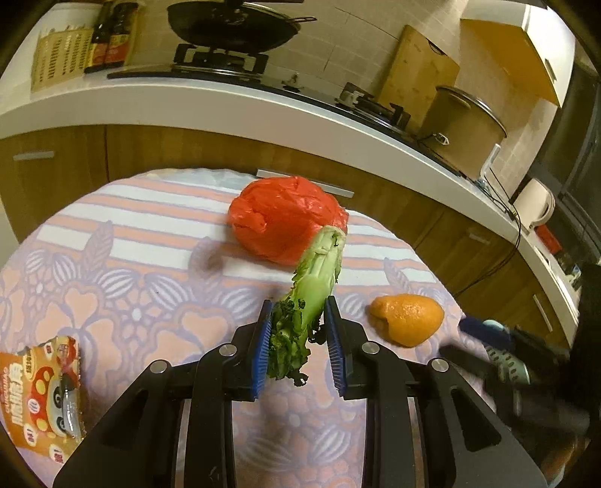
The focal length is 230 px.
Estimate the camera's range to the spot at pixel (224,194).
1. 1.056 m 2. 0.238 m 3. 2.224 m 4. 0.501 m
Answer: 2
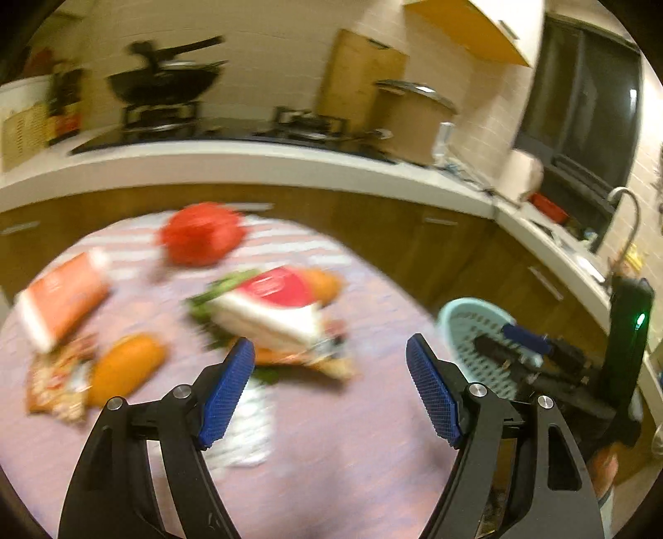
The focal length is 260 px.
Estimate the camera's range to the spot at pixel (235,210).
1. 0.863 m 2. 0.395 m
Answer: 2
